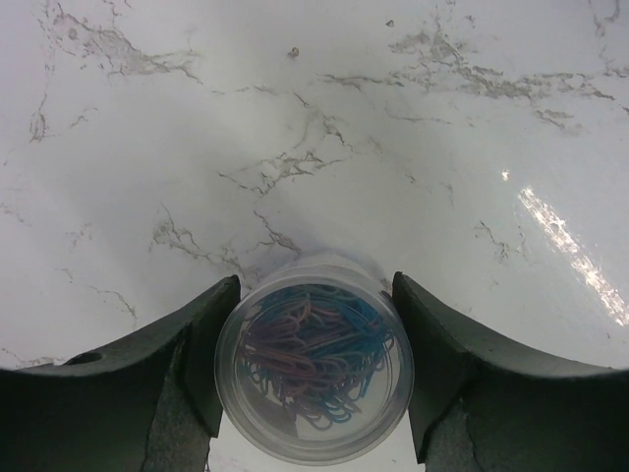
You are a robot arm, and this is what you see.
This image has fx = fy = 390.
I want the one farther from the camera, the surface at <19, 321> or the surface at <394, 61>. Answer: surface at <19, 321>
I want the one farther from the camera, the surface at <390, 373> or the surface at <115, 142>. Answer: surface at <115, 142>
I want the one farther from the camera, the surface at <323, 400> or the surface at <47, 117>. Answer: surface at <47, 117>
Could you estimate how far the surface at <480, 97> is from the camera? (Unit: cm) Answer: 15.1
